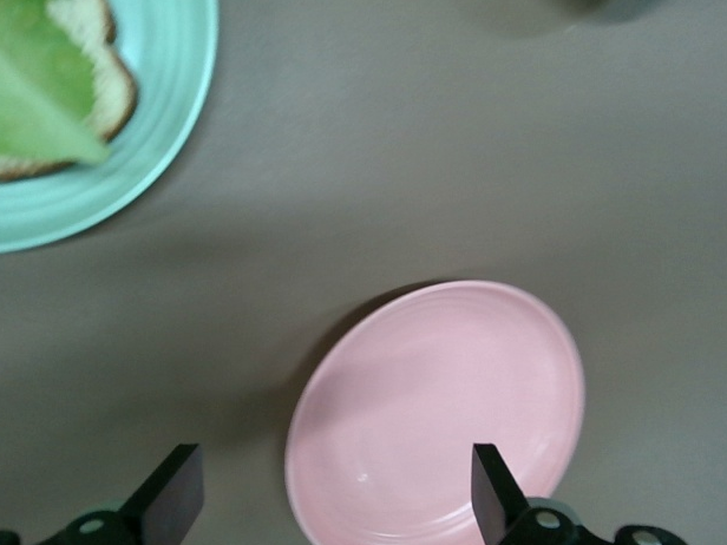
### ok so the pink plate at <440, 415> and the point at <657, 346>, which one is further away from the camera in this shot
The point at <657, 346>.

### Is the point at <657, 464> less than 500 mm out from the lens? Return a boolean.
True

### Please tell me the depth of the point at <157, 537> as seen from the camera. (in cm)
About 11.8 cm.

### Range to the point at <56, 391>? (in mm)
About 220 mm.

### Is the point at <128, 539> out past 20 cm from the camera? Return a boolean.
False

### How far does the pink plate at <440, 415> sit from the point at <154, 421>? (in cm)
About 17.1 cm.

